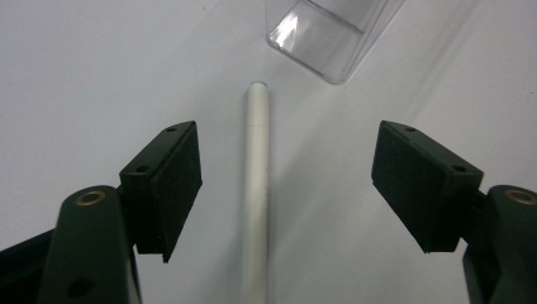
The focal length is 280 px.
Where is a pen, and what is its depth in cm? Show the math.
Pixel: (256, 190)
Opposite edges: (244, 193), (267, 193)
Span in the image = 267 - 244 = 23 px
True span: about 1.3 cm
Depth = focal length * true span / span in the image = 280 * 1.3 / 23 = 15.8 cm
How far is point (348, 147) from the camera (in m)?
0.17
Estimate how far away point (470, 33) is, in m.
0.18
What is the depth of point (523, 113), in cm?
16.9
